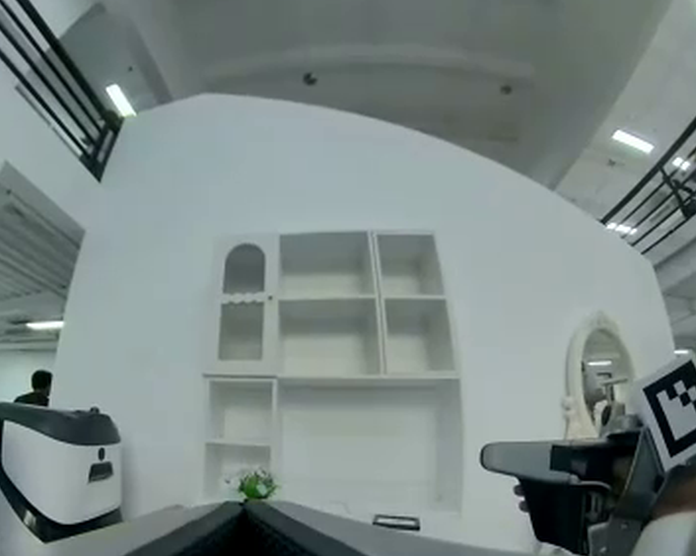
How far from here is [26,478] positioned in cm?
42.7

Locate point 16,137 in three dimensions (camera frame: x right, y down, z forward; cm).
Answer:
(-176.0, -99.1, 101.8)

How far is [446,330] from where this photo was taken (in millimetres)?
1245

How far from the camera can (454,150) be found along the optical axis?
2.073 meters

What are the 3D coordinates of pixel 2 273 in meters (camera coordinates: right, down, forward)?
(-3.868, -0.338, 2.002)

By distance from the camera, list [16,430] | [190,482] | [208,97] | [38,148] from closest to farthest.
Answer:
[16,430] → [190,482] → [38,148] → [208,97]

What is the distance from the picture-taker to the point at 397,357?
4.526 ft

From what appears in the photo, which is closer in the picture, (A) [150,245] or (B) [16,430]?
(B) [16,430]

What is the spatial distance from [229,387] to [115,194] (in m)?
1.784

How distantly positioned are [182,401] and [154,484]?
442 mm

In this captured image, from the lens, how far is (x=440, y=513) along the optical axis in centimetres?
91.5

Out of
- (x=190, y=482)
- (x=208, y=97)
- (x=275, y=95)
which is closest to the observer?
(x=190, y=482)

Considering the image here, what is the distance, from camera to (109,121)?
2180 millimetres

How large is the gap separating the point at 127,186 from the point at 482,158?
8.172 ft

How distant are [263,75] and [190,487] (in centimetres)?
509.6

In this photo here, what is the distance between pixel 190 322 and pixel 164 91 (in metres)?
3.655

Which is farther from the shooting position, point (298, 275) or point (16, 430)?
point (298, 275)

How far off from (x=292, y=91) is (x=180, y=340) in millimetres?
4407

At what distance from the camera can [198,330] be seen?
1.345m

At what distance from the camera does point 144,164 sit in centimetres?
194.0

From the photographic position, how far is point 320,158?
6.373ft

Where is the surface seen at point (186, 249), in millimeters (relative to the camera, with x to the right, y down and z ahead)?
(-912, -201, 1573)

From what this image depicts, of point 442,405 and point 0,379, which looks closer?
point 442,405
